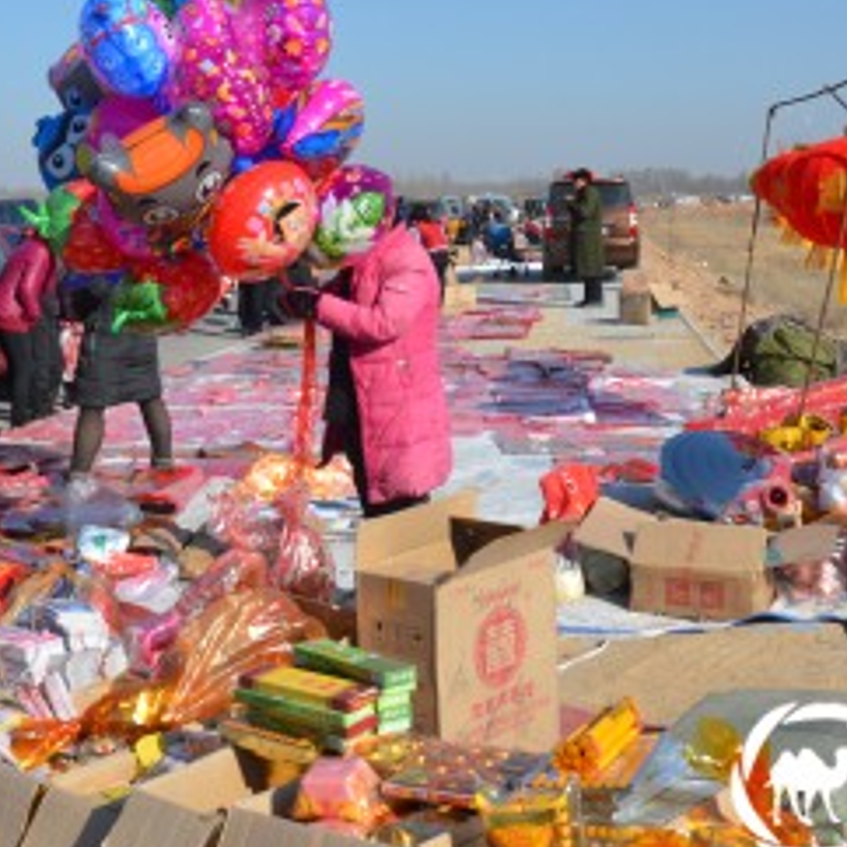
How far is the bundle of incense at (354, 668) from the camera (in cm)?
390.2
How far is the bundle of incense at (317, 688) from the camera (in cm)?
377.4
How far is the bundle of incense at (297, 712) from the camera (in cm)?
371.3
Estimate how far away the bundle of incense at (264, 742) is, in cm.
370.3
